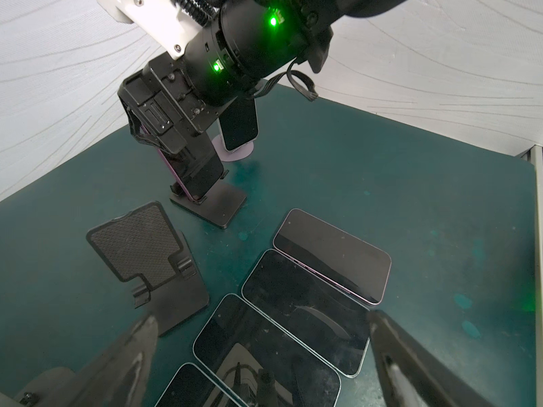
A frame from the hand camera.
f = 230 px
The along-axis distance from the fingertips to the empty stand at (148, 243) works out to 5.0 in.
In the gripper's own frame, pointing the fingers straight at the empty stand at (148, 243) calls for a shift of 4.5 in to the left and 2.3 in down.
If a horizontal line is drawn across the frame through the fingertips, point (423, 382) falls below it.
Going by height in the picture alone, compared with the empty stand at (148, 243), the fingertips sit lower.
